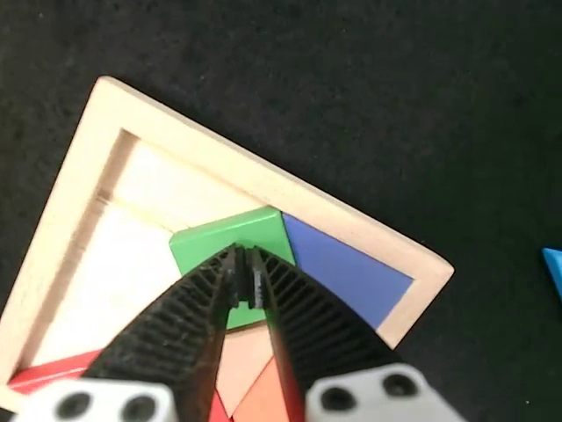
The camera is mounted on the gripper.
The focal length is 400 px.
Measured from the camera, the red triangle at (44, 374) is 0.14 m away.
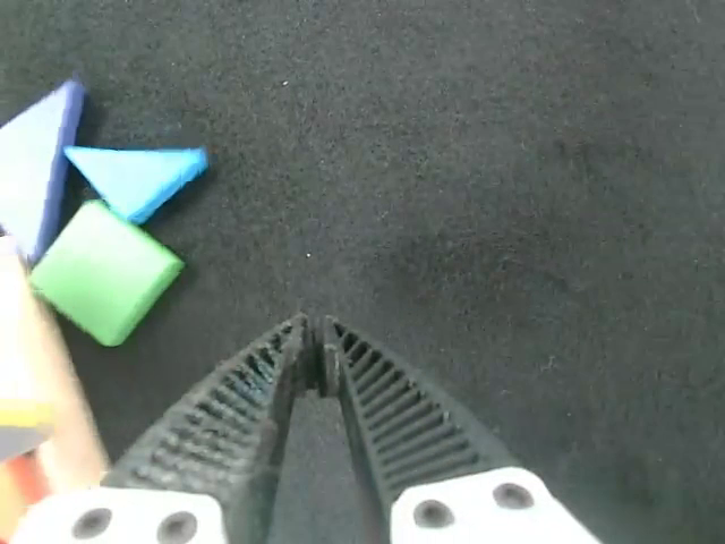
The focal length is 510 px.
Measured from the camera, the point at (641, 433) is 0.17 m away.
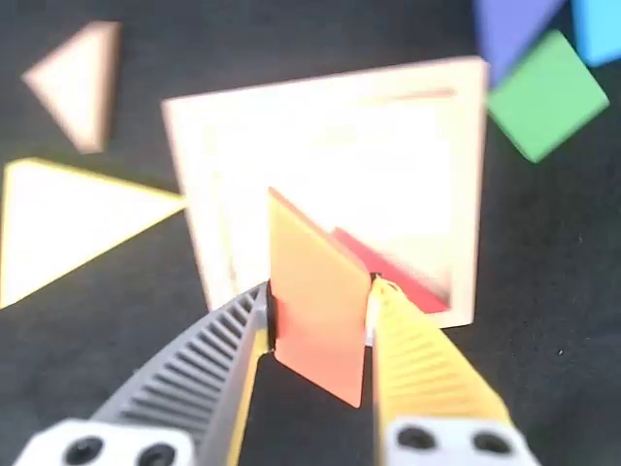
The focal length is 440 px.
Measured from the camera, the yellow triangle at (68, 223) is 0.18 m away.
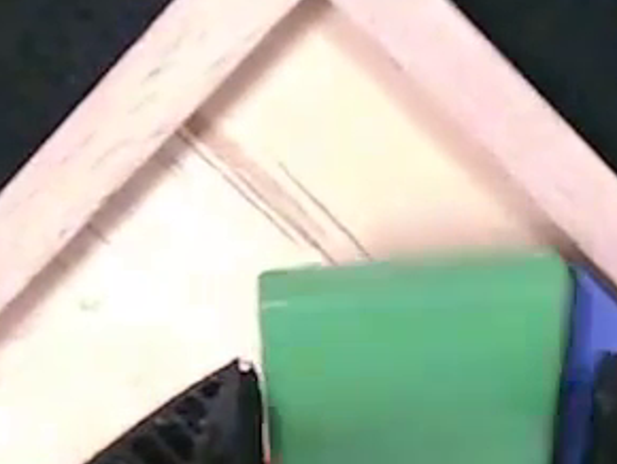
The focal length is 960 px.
Measured from the camera, the green square at (413, 386) is 0.12 m away.
